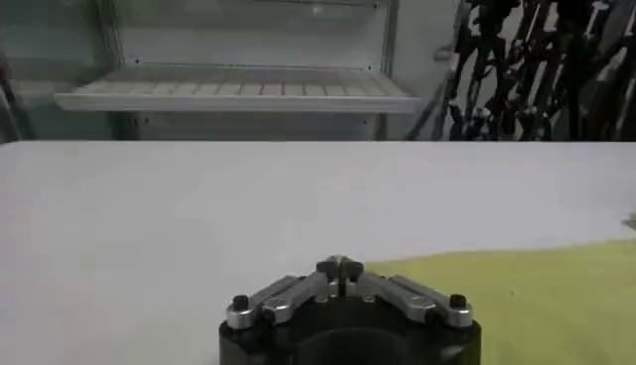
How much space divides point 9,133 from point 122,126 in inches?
16.87

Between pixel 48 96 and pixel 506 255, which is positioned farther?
pixel 48 96

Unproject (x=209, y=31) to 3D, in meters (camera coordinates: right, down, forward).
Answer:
(-0.355, -0.503, 1.053)

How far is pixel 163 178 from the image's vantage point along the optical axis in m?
0.327

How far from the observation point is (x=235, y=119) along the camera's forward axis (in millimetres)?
1164

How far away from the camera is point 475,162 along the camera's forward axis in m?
0.397

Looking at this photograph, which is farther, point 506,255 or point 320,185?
point 320,185

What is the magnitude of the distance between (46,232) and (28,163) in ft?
0.474

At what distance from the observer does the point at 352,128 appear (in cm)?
122.9

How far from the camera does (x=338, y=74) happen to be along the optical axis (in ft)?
3.576

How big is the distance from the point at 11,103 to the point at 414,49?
1.101m

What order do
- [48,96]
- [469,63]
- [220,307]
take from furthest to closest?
[469,63], [48,96], [220,307]

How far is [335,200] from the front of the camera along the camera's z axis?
1.008ft

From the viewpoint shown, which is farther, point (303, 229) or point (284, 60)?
point (284, 60)

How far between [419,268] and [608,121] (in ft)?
4.210

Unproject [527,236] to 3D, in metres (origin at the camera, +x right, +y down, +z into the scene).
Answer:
(0.174, 0.042, 0.273)

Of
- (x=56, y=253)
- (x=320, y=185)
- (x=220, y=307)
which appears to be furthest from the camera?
(x=320, y=185)

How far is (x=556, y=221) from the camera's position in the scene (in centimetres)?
29.6

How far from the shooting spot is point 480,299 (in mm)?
210

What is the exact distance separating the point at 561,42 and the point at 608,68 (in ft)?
1.199

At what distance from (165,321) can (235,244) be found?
74mm

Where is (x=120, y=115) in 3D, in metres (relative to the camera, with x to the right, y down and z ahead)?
(-0.672, -0.241, 1.103)

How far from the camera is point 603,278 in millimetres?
233
